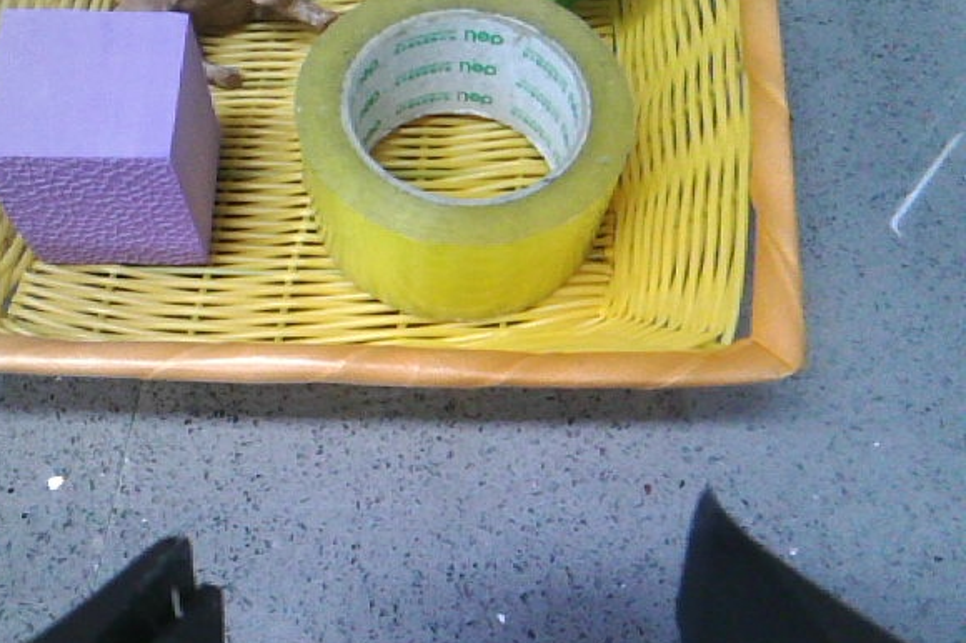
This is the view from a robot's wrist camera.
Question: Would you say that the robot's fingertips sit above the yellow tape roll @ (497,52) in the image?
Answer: no

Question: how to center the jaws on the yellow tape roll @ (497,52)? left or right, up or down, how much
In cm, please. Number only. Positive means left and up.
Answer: -2.0, 7.2

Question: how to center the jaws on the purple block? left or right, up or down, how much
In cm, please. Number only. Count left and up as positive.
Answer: 10.4, 4.8

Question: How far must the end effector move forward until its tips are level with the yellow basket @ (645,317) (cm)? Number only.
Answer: 16.2

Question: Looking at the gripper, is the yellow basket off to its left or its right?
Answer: right

